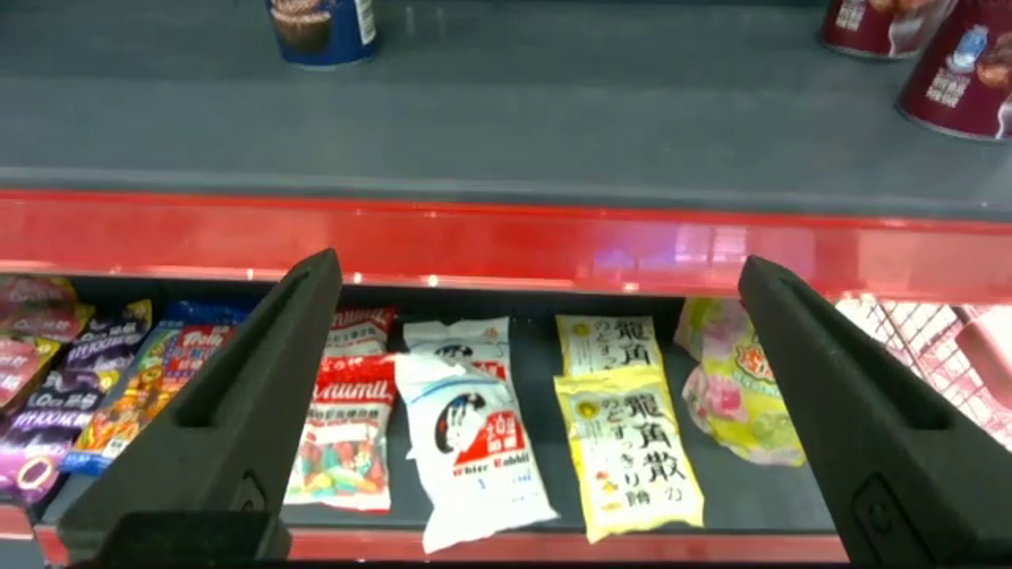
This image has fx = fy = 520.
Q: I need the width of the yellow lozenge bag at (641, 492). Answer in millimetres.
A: The yellow lozenge bag at (641, 492): about 107 mm.
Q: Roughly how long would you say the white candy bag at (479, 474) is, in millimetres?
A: 164 mm, roughly.
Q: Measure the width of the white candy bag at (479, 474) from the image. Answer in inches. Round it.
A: About 4 in.
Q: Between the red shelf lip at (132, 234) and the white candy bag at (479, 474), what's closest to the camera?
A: Looks like the red shelf lip.
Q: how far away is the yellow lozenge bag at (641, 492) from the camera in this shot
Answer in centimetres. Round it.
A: It's roughly 47 cm from the lens.
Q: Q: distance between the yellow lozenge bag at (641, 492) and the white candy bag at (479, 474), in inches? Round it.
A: It's about 6 in.
